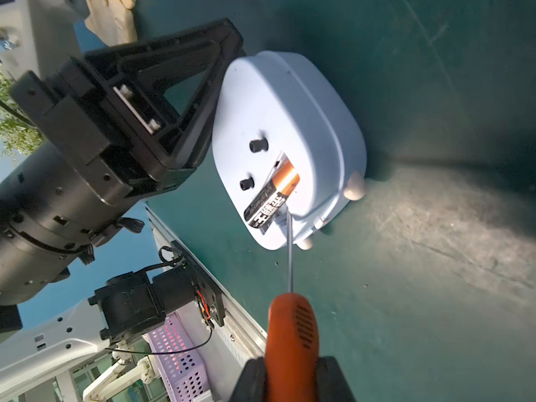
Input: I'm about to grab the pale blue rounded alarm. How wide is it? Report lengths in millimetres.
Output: 88
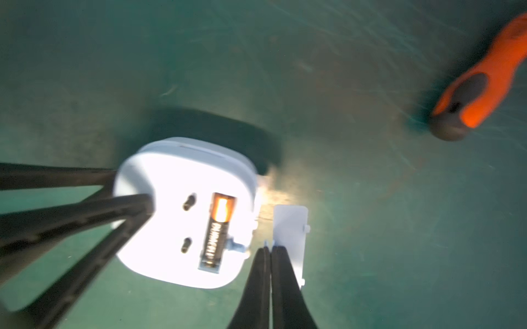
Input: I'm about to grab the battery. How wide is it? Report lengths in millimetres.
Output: 13
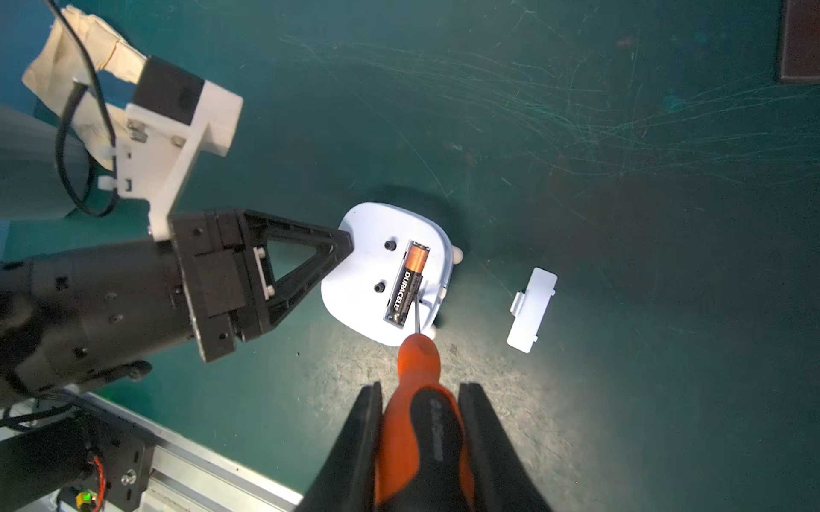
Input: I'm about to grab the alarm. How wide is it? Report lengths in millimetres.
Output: 78
